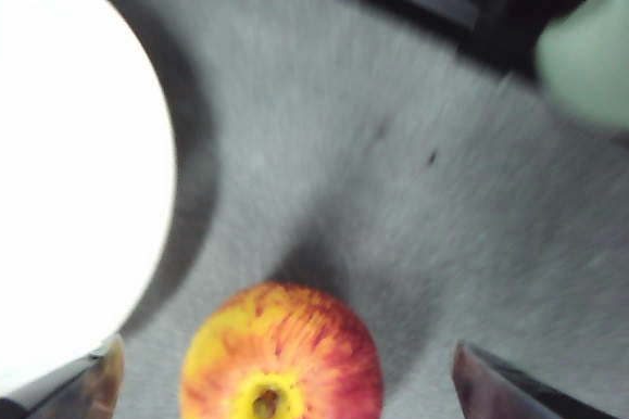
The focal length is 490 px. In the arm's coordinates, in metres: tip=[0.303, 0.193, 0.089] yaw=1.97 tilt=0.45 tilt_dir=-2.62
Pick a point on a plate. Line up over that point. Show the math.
Plate: at (32, 195)
Going straight down, the gripper lands at: (292, 348)
Offset right in the picture ≈ -0.120 m
Offset up in the picture ≈ 0.058 m
Picture right, in the arm's axes = (cos(yaw), sin(yaw)) = (cos(1.97), sin(1.97)) = (-0.389, 0.921)
Picture up, in the arm's axes = (-sin(yaw), cos(yaw)) = (-0.921, -0.389)
Move = offset right · picture right + offset up · picture up = -0.120 · (-0.389, 0.921) + 0.058 · (-0.921, -0.389) = (-0.007, -0.133) m
New position = tip + move = (0.303, 0.193) + (-0.007, -0.133) = (0.296, 0.060) m
Length of the move = √((-0.007)² + (-0.133)²) = 0.133 m
Lined up before moving (within 0.02 m)? 0.133 ≥ 0.02, so no
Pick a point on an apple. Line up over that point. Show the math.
Apple: at (281, 385)
Going straight down, the gripper lands at: (292, 348)
Offset right in the picture ≈ -0.003 m
Offset up in the picture ≈ -0.013 m
Picture right, in the arm's axes = (cos(yaw), sin(yaw)) = (cos(1.97), sin(1.97)) = (-0.389, 0.921)
Picture up, in the arm's axes = (-sin(yaw), cos(yaw)) = (-0.921, -0.389)
Move = offset right · picture right + offset up · picture up = -0.003 · (-0.389, 0.921) + (-0.013) · (-0.921, -0.389) = (0.013, 0.002) m
New position = tip + move = (0.303, 0.193) + (0.013, 0.002) = (0.316, 0.195) m
Length of the move = √(0.013² + 0.002²) = 0.013 m
Lined up before moving (within 0.02 m)? 0.013 < 0.02, so yes
